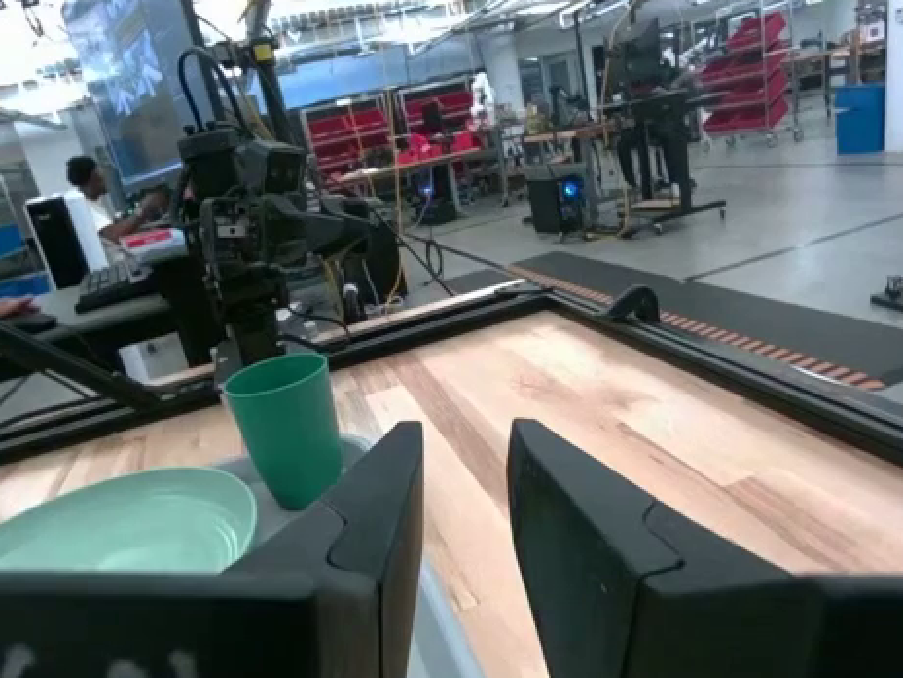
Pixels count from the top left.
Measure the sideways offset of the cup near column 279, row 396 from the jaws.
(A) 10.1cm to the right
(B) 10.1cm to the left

(B) 10.1cm to the left

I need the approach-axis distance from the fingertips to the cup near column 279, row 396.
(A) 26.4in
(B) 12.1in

(B) 12.1in

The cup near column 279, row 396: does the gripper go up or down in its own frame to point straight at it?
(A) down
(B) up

(A) down

